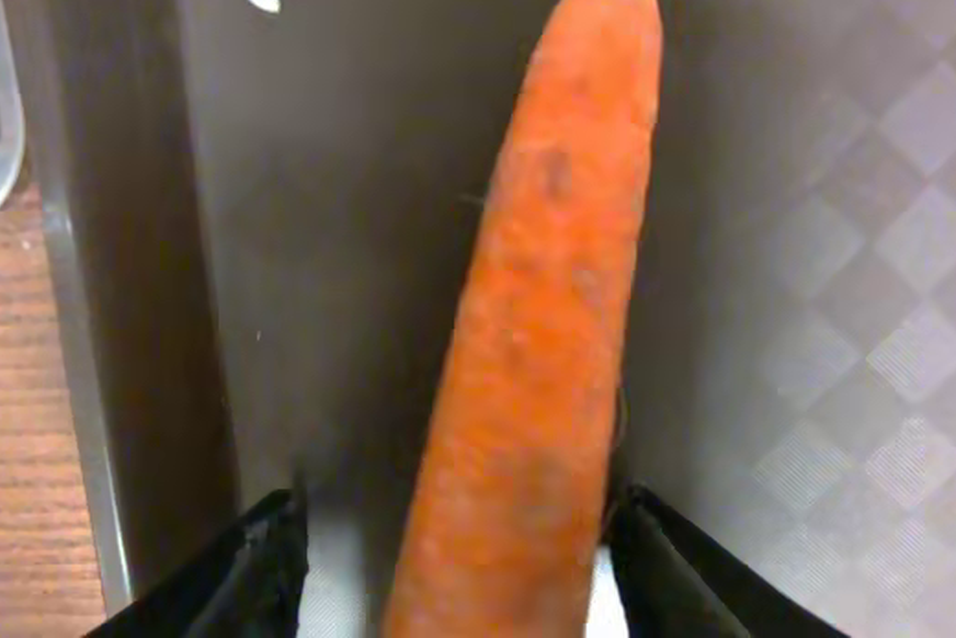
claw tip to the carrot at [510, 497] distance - 2.8 cm
